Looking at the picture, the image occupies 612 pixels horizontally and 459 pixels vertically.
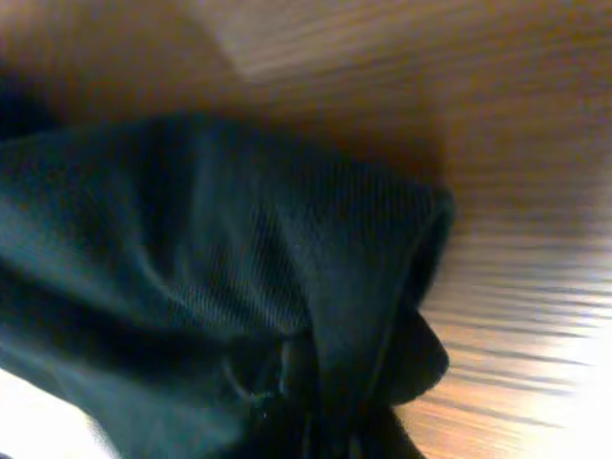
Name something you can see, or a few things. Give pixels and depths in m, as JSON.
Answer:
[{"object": "black garment", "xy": [179, 255], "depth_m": 0.105}]

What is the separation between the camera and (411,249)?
3.00 inches

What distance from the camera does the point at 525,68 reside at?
5.7cm

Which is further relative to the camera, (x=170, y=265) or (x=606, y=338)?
(x=170, y=265)

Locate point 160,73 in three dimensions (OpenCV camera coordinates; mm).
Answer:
(-32, -34, 93)

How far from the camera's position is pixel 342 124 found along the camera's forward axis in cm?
7.6

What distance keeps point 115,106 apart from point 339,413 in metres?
0.089

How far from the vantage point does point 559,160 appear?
0.061m

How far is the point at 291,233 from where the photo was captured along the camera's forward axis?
0.282 feet

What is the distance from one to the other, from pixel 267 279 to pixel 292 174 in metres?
0.026

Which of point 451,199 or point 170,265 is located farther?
point 170,265

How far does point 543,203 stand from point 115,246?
4.05 inches

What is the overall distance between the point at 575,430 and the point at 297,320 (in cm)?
6.3

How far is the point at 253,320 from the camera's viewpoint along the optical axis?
0.103m

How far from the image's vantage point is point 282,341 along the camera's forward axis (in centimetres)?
10.1

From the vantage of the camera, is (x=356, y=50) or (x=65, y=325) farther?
(x=65, y=325)

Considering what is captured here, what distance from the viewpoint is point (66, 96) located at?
11.4cm

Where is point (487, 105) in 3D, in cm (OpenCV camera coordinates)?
(2.8, -1.9, 6.2)
